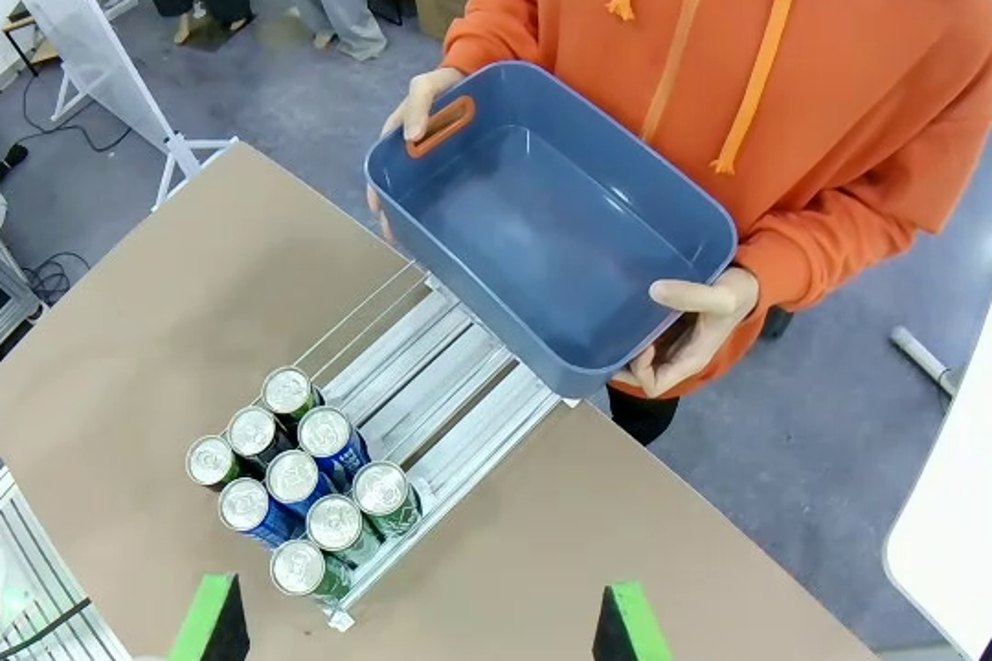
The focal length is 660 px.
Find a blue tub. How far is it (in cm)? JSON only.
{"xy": [535, 206], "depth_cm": 60.6}
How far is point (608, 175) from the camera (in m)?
0.572
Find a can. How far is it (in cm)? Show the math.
Location: (304, 570)
Edges: (306, 594), (315, 547)
Span in pixels = √((315 - 306)² + (594 - 547)²) = 48 px
Real span ≈ 4.4 cm
Distance from the camera = focal length × real span / span in pixels = 660 × 4.4 / 48 = 60.5 cm
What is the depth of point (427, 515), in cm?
71.9
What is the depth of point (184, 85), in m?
2.314
